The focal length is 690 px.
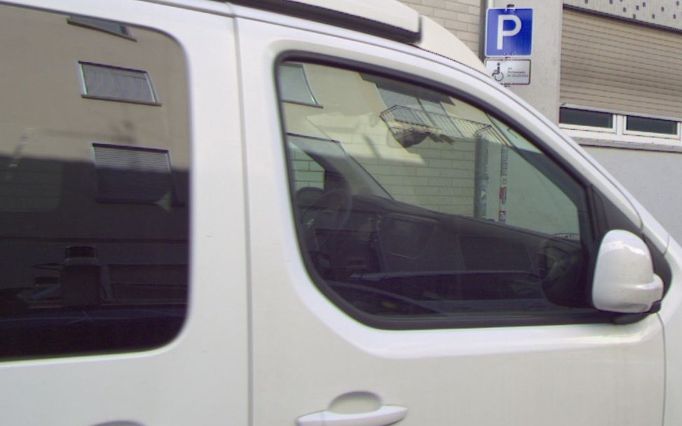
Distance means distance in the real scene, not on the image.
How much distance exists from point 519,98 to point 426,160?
0.36 meters

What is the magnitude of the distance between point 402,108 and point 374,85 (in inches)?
3.2

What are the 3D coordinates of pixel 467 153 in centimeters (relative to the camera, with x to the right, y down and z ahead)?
(30, -13, 160)

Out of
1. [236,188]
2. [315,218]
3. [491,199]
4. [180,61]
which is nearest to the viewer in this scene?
[236,188]

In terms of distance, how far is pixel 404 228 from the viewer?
5.11 ft

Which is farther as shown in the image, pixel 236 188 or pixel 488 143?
pixel 488 143

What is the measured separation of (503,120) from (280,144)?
590 mm

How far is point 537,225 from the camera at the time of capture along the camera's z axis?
1655 mm

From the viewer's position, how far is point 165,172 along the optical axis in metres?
1.09

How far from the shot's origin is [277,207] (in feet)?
4.52

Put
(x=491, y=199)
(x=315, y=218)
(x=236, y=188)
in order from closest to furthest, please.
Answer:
(x=236, y=188) → (x=315, y=218) → (x=491, y=199)

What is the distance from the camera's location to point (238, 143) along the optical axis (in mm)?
1311

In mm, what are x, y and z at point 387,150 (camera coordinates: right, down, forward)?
(103, -131, 1504)

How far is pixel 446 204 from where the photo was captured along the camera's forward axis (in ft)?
5.15

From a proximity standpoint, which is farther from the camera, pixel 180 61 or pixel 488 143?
pixel 488 143

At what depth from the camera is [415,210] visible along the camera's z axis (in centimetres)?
153

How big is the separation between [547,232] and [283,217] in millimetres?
725

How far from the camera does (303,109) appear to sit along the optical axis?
4.74 feet

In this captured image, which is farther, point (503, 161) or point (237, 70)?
point (503, 161)

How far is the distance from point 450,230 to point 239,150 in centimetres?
60

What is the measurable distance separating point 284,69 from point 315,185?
0.25m

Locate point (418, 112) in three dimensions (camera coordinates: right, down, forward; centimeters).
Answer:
(18, -22, 157)

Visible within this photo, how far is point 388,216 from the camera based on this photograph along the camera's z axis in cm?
153
